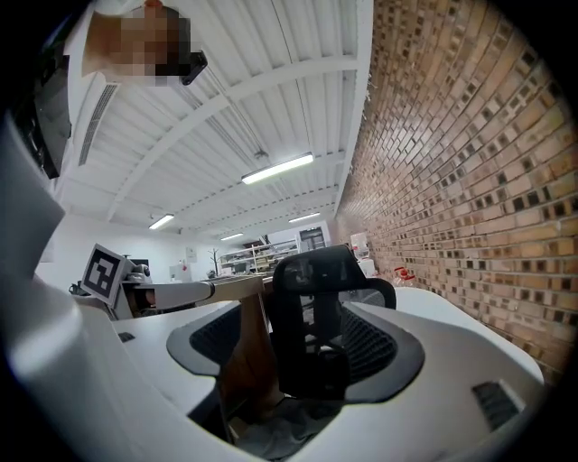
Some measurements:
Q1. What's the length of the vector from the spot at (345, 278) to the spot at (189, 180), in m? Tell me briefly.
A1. Straight line: 3.09 m.

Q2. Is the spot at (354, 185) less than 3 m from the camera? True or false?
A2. True

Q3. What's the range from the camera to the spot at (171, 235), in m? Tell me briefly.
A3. It's about 3.84 m away.

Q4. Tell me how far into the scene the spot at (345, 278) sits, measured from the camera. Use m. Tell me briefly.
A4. I'd say 0.42 m.

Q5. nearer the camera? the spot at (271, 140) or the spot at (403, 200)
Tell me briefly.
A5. The nearer one is the spot at (403, 200).

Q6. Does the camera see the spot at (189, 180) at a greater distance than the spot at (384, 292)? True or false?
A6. True

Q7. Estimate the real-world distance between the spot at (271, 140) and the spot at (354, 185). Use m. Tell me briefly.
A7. The distance is about 1.60 m.

